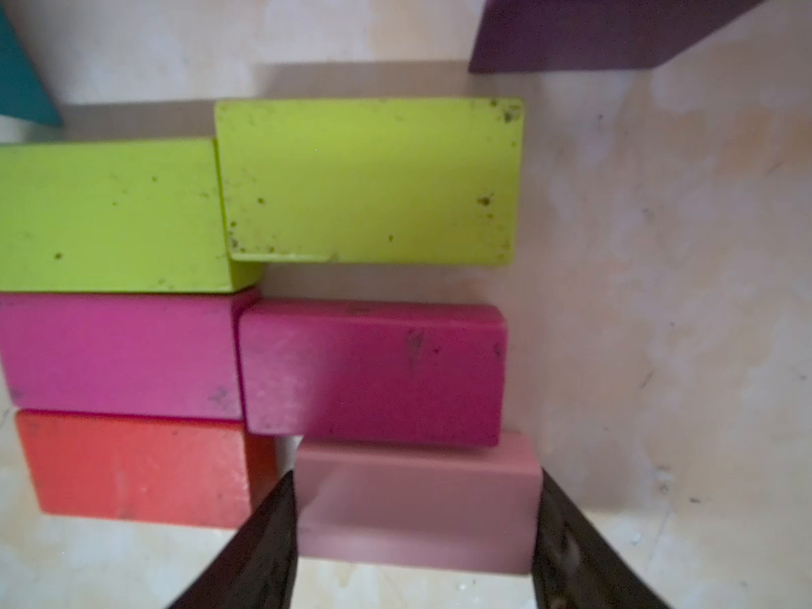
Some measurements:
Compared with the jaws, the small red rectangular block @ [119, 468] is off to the left.
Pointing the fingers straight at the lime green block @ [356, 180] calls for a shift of 10 millimeters to the left and 77 millimeters up.
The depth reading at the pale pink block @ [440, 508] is 80 millimeters.
